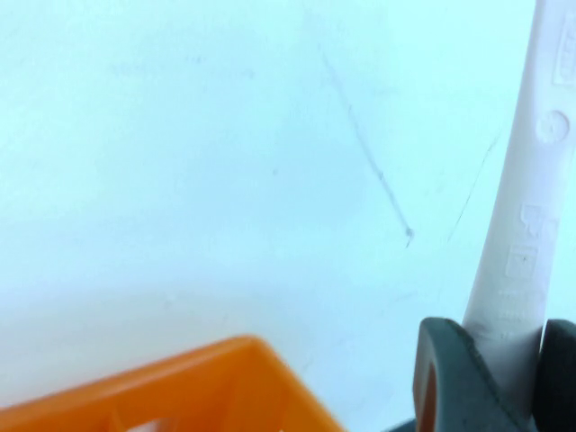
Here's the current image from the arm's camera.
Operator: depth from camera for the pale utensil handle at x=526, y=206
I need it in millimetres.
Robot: 117 millimetres, roughly.
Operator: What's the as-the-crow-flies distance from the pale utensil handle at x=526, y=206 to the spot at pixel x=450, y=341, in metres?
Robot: Roughly 0.038 metres in a straight line.
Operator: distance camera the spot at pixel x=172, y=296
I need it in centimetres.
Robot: Its depth is about 22.5 centimetres.
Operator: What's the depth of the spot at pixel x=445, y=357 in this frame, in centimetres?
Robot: That's 9.3 centimetres.
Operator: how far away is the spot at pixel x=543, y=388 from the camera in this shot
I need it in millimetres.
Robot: The spot at pixel x=543, y=388 sits about 108 millimetres away.
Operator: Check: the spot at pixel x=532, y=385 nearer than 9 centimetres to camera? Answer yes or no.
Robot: no
